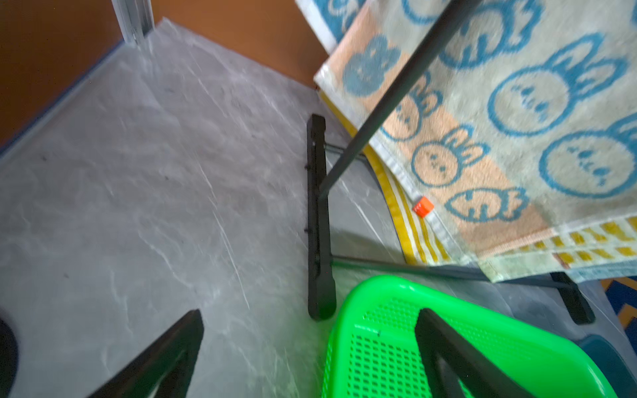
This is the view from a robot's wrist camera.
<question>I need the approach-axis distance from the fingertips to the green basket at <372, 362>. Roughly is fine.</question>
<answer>~4 in</answer>
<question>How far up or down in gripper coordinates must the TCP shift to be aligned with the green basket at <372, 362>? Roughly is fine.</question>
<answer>8 in down</answer>
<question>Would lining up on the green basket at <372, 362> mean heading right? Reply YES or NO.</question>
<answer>YES</answer>
